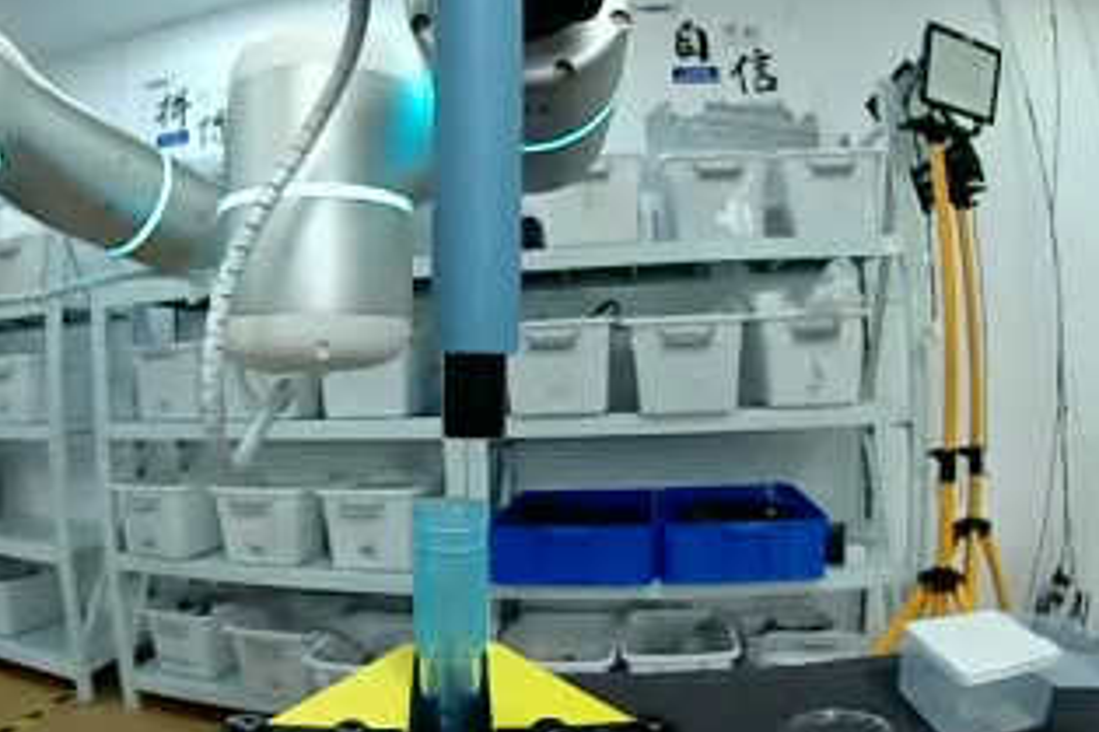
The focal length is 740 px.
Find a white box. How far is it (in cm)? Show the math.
Position in the image: (687, 351)
Endpoints: (684, 318), (688, 416)
Apparent span = sqrt((688 - 684)^2 + (416 - 318)^2) = 98 px
Real span ≈ 23.4 cm
Depth = focal length * real span / apparent span = 740 * 23.4 / 98 = 176.7 cm
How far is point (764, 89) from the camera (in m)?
2.188
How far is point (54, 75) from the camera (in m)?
2.887
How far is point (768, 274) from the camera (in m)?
2.041
